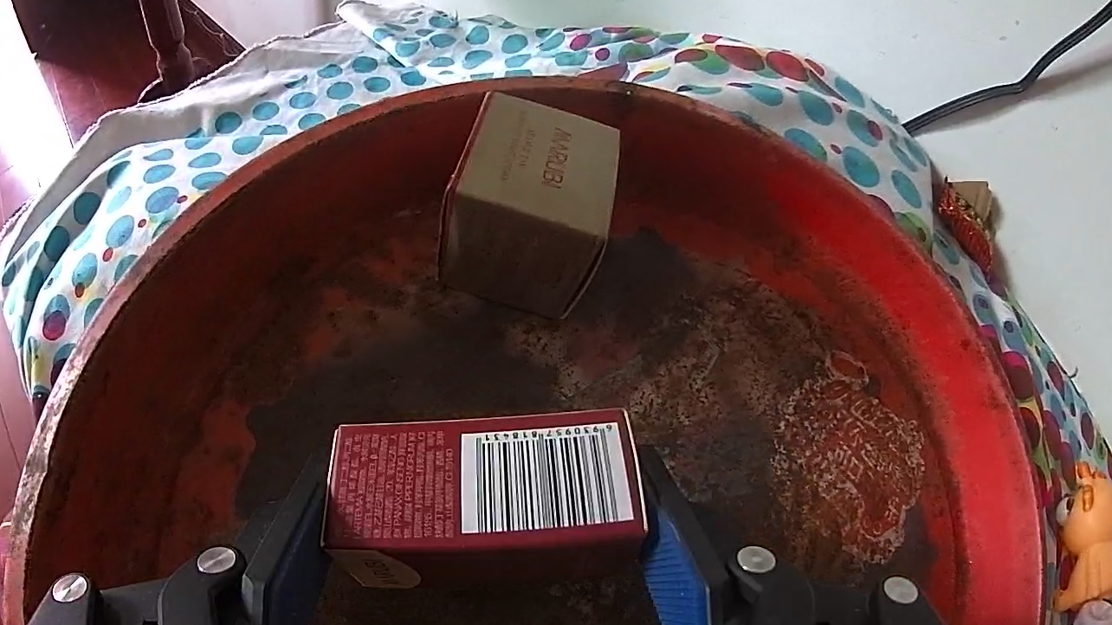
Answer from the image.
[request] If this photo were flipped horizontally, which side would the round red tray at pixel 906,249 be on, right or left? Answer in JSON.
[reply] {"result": "left"}
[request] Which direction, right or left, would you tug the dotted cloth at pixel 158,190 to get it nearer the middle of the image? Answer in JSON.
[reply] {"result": "right"}
